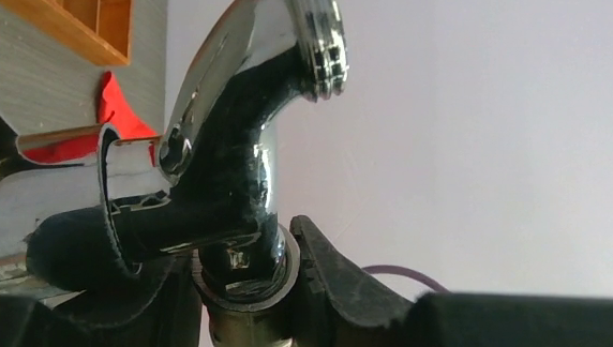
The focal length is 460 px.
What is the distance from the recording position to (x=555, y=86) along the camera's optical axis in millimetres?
837

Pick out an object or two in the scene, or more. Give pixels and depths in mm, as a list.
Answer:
- shiny silver faucet [245,123]: 85 mm

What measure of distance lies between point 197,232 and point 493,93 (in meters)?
0.834

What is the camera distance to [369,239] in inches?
32.67

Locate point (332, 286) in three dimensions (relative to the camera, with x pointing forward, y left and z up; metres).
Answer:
(0.088, -0.005, -0.021)

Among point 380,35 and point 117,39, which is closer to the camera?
point 117,39

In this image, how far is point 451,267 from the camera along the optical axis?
0.824 meters

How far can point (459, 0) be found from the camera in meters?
0.852

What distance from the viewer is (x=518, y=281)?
819mm

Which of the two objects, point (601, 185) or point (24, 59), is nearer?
point (24, 59)

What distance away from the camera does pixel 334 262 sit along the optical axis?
102 mm

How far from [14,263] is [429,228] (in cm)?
79.0

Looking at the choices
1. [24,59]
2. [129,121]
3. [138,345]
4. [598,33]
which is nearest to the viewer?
[138,345]

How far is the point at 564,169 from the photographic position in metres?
0.829

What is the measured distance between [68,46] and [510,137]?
27.85 inches

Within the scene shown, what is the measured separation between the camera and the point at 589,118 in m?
0.832

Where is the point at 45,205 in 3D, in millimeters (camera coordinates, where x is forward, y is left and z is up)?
(88, 53, -6)
